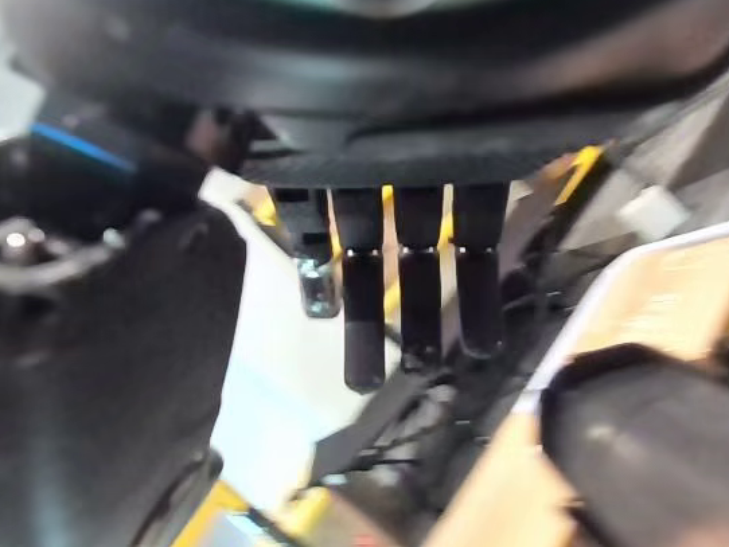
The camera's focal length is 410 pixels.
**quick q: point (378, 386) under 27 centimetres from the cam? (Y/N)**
Y

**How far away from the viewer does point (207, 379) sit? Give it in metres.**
Roughly 0.066 metres from the viewpoint.

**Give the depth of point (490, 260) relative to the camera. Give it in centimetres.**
Point (490, 260) sits about 13.7 centimetres away.

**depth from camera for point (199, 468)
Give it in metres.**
About 0.074 metres.

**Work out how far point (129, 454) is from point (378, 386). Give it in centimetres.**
I get 9.6 centimetres.

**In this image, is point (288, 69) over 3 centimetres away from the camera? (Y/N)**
Y

